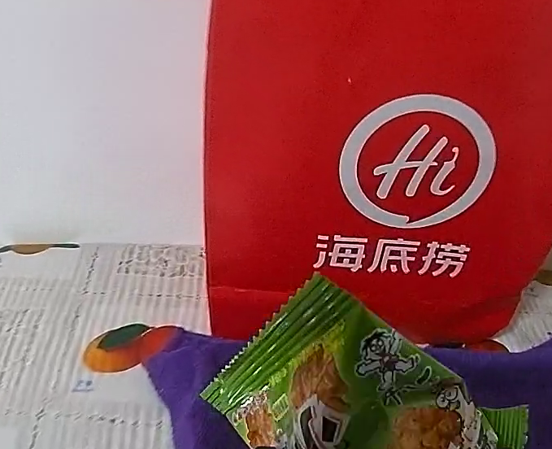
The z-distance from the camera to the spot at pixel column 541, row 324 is 15 in.
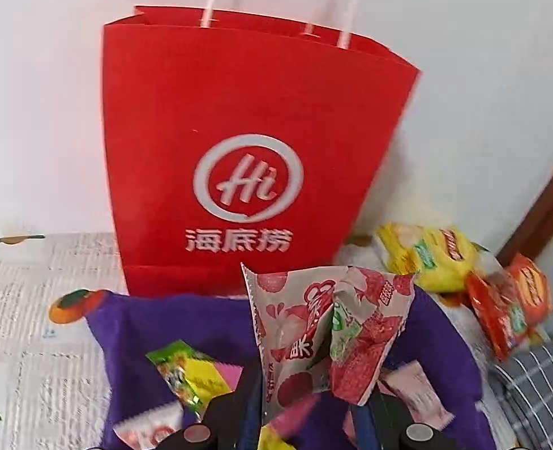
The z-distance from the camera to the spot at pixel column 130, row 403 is 9 in.
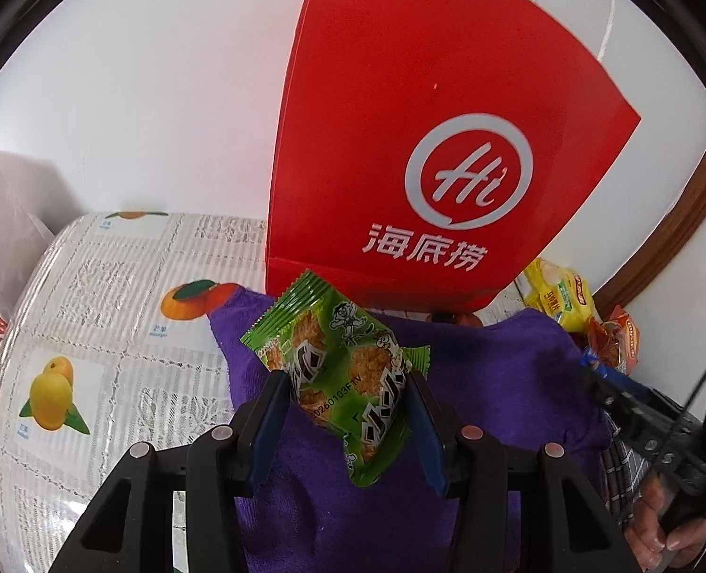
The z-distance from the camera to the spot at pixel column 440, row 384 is 9 in.
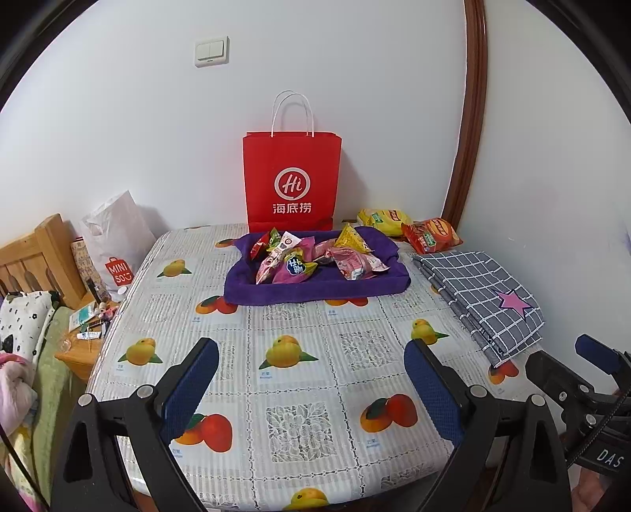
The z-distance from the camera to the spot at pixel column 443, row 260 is 22 in.
